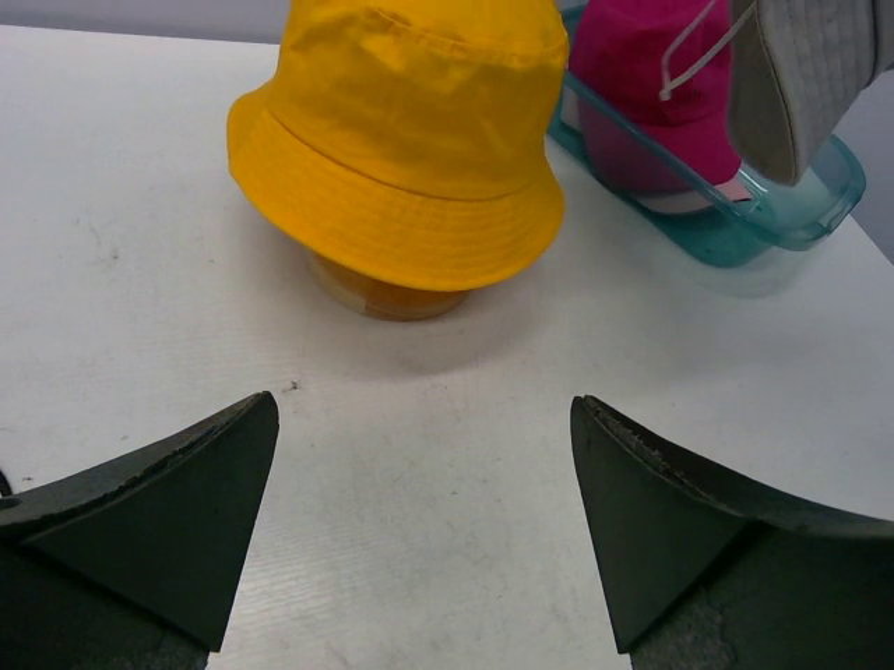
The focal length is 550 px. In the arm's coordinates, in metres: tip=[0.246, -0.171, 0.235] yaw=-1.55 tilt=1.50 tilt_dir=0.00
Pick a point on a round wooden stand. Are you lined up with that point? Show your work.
Round wooden stand: pixel (379, 293)
Spot straight below the gripper: (344, 575)
Error right in the image ≈ 0.001 m
Error up in the image ≈ 0.192 m
Image right, in the arm's axes = (cos(yaw), sin(yaw)) = (cos(-1.55), sin(-1.55)) = (0.021, -1.000)
Image up, in the arm's axes = (-sin(yaw), cos(yaw)) = (1.000, 0.021)
Move = error right × image right + error up × image up = 0.001 × (0.021, -1.000) + 0.192 × (1.000, 0.021) = (0.192, 0.003) m
Target = tip + move = (0.246, -0.171) + (0.192, 0.003) = (0.438, -0.168) m
Distance to move = √(0.192² + 0.003²) = 0.192 m
Lined up (within 0.02 m)? 0.192 ≥ 0.02, so no
